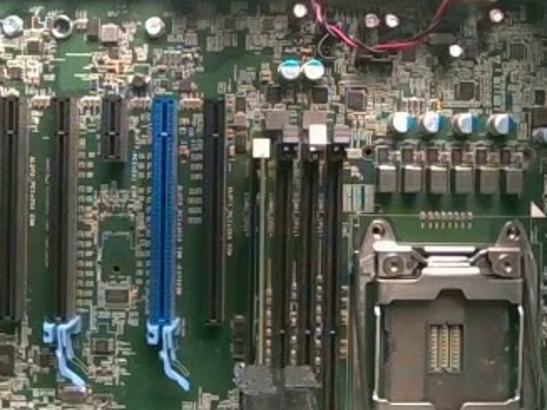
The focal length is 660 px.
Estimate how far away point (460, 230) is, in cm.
27.5
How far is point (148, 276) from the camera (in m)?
0.274
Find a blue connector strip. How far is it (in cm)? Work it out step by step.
Position in the image: (163, 325)
Endpoints: (157, 97), (168, 377)
Apparent size = sqrt((168 - 157)**2 + (377 - 97)**2) = 280 px
Real size ~ 11.0 cm
Depth = focal length * real size / apparent size = 660 * 11.0 / 280 = 25.9 cm
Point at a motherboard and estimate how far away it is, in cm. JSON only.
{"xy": [154, 199], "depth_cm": 26.4}
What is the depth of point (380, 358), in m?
0.271
